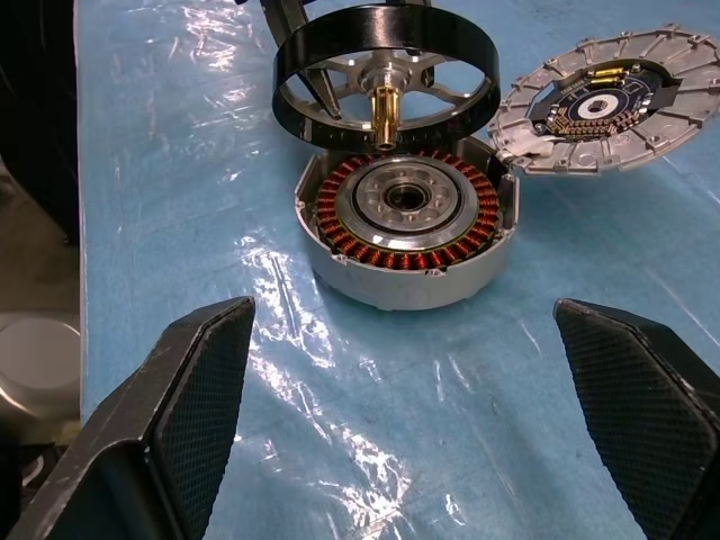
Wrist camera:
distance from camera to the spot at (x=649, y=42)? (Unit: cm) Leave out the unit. 19
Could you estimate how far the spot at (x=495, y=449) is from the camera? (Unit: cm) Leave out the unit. 15
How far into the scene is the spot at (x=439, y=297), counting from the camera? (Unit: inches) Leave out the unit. 7
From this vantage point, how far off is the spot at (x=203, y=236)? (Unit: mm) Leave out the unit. 223
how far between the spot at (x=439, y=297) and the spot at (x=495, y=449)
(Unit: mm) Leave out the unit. 57
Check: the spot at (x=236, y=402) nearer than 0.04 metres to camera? no
